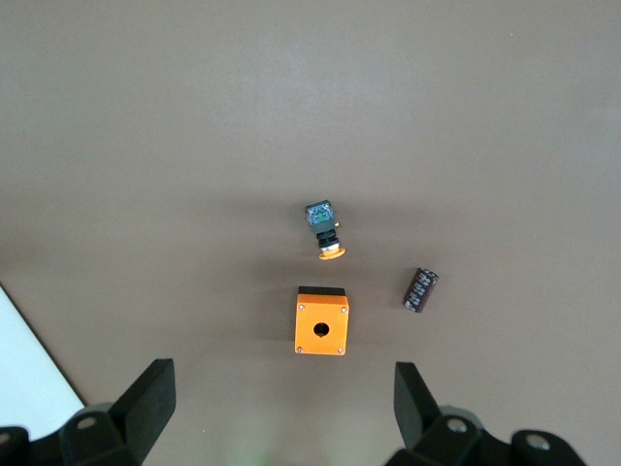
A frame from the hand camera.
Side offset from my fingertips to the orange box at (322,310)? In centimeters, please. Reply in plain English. Probably 2.7 centimeters right.
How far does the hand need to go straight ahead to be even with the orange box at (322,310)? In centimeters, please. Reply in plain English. 34.5 centimeters ahead.
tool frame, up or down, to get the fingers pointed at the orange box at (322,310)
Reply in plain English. Go down.
